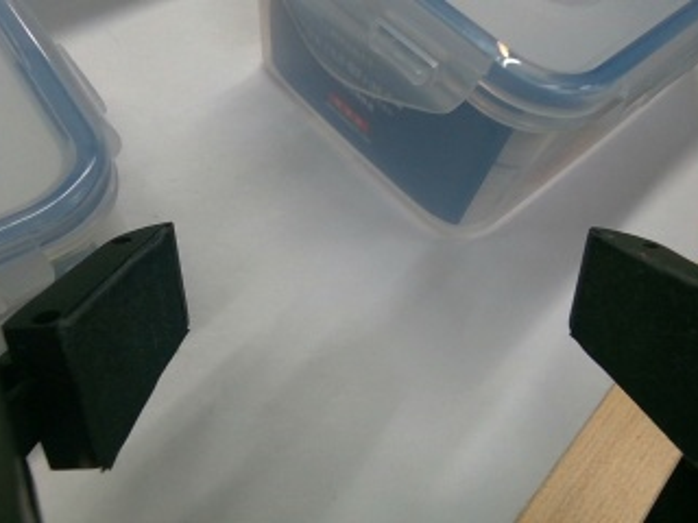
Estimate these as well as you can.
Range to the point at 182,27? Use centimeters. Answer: 19
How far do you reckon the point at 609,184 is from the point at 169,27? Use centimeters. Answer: 19
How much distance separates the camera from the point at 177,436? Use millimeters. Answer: 116
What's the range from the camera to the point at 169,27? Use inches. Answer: 8
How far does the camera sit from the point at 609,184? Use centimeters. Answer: 18
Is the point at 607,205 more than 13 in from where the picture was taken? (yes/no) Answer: no
